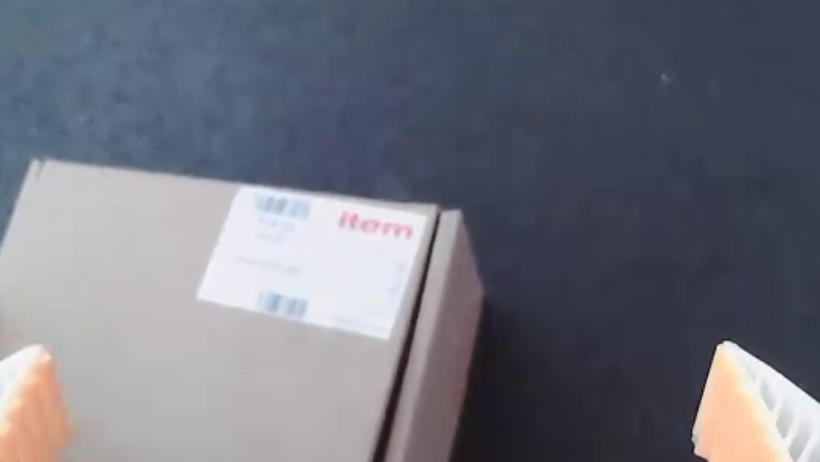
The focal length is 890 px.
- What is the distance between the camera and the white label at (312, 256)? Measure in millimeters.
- around 293 mm
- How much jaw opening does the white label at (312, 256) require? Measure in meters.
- around 0.04 m
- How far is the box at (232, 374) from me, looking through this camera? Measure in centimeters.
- around 28 cm
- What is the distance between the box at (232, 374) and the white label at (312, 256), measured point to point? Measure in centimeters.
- around 5 cm
